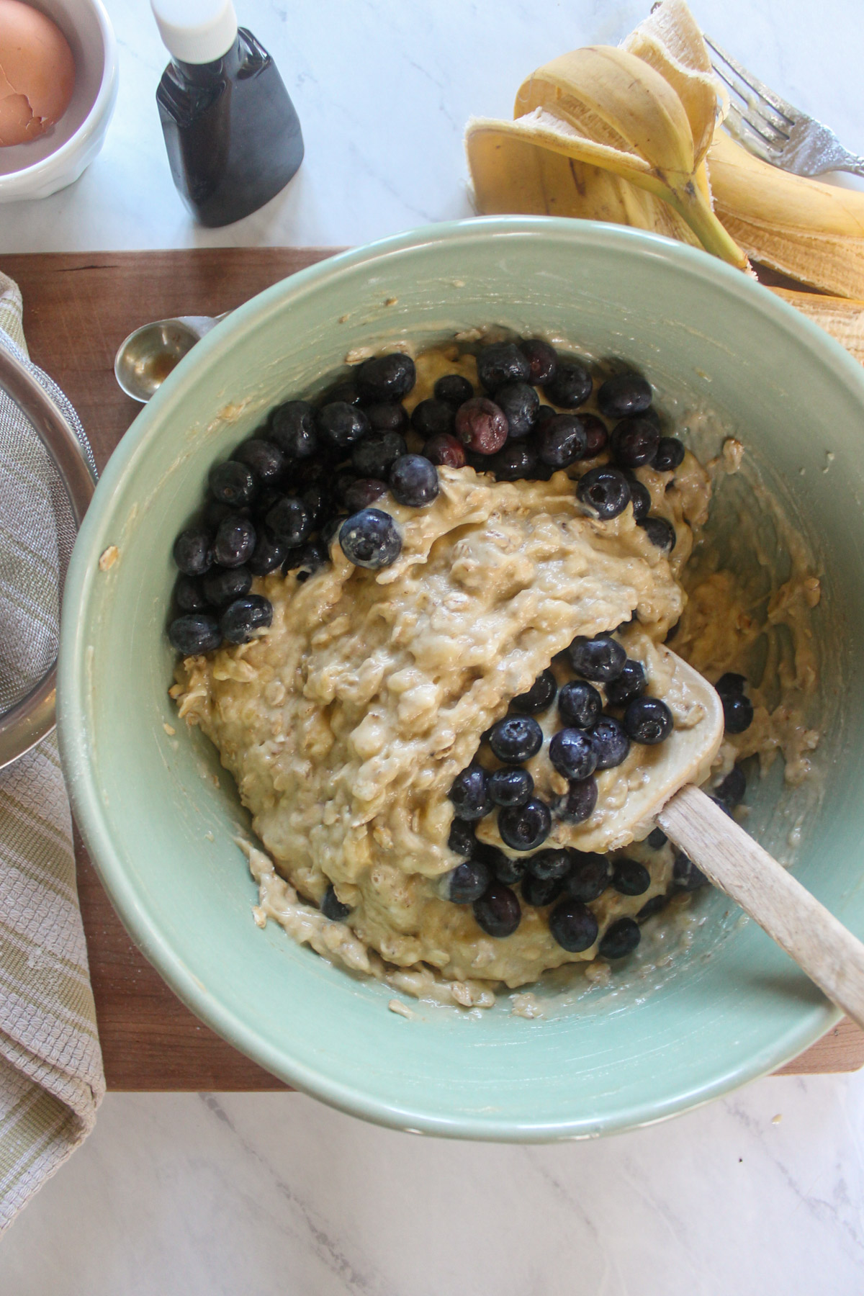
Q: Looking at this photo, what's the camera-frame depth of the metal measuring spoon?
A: Roughly 0.367 meters from the viewpoint.
